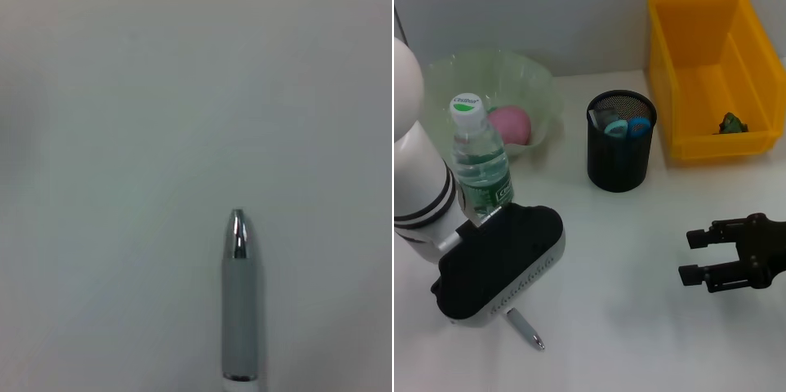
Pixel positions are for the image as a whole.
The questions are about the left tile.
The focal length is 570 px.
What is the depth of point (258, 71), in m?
0.200
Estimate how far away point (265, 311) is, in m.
0.200
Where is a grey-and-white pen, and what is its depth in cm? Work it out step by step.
Pixel: (237, 308)
Edges: (222, 313), (256, 312)
Size in the image = sqrt((256 - 222)^2 + (313 - 312)^2) = 34 px
Physical size: about 1.1 cm
Distance = focal length * physical size / size in the image = 570 * 1.1 / 34 = 18.4 cm
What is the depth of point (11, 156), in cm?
21.4
